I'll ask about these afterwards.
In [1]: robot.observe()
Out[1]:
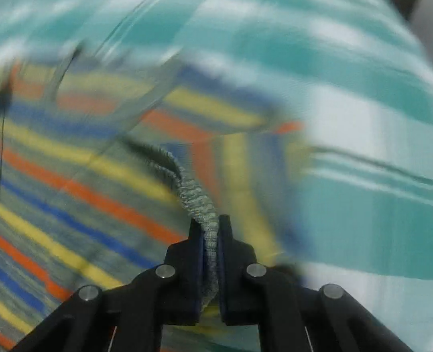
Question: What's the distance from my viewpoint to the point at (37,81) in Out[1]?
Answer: approximately 0.237 meters

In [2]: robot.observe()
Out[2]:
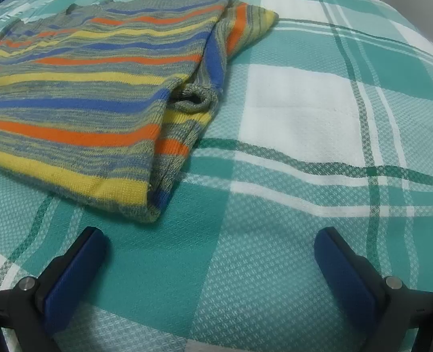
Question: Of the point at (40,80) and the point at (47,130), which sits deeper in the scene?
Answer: the point at (40,80)

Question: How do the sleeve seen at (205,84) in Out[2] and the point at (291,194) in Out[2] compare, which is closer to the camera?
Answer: the point at (291,194) in Out[2]

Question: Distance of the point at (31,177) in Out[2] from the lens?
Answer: approximately 0.108 meters

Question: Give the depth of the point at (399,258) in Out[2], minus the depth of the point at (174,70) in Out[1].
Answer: -0.136 meters

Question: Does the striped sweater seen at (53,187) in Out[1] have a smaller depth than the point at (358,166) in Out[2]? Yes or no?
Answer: no

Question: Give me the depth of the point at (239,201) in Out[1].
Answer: approximately 0.170 meters

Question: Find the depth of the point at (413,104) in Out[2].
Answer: approximately 0.136 meters

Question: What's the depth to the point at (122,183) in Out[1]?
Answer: approximately 0.178 meters

